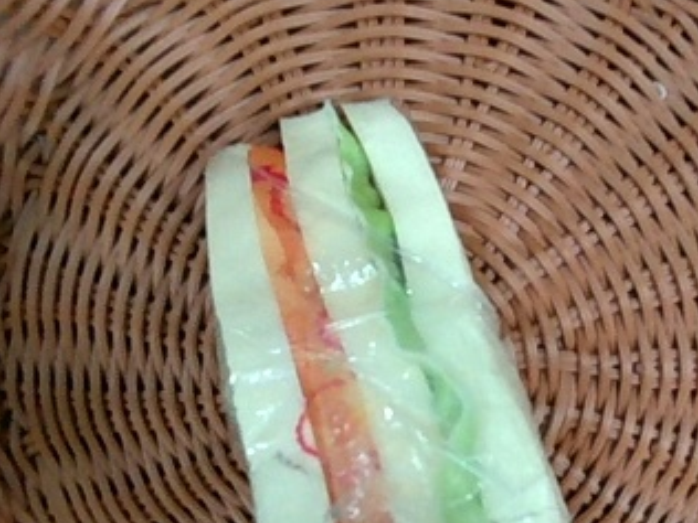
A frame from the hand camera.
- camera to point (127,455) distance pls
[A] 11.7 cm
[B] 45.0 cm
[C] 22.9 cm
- C
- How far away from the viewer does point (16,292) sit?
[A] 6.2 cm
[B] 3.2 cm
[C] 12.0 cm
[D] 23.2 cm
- D
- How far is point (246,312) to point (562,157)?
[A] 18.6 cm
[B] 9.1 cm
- B
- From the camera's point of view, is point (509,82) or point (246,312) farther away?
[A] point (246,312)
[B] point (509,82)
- B
